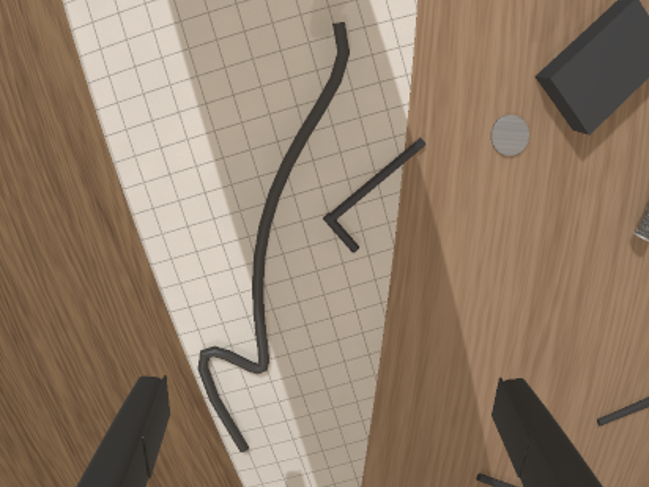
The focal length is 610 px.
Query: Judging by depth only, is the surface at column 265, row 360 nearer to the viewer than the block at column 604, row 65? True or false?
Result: false
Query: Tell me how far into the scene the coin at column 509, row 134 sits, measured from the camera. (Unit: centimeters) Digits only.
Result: 28.4
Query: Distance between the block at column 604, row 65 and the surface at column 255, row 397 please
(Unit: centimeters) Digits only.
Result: 24.5
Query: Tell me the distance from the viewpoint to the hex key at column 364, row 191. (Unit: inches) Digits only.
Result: 11.2
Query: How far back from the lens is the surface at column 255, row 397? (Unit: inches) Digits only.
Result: 12.5
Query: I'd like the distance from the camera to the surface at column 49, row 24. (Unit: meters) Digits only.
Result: 0.817
